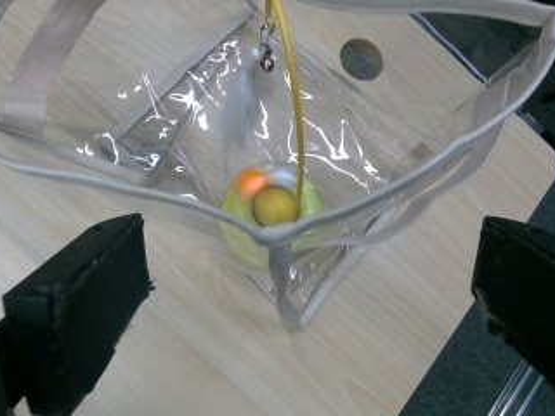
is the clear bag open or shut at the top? the clear bag is open at the top.
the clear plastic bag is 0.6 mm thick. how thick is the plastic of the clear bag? 0.6 mm
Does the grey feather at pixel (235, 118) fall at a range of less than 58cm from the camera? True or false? true
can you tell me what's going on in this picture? a robot's black gripper is over a clear plastic bag with grey trim on a wooden table, with a yellow cord, a pale feather and some round colourful things in it.
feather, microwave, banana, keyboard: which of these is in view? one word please feather
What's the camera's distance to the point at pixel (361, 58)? 41cm
